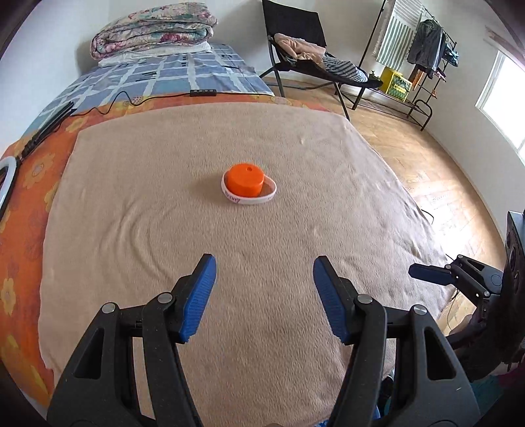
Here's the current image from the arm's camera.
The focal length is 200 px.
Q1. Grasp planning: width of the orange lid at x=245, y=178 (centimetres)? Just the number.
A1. 4.8

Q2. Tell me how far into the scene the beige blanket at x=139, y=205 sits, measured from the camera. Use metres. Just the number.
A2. 0.215

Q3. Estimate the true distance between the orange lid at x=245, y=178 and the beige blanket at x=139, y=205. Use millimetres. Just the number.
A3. 137

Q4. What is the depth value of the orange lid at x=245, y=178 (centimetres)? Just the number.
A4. 24.8

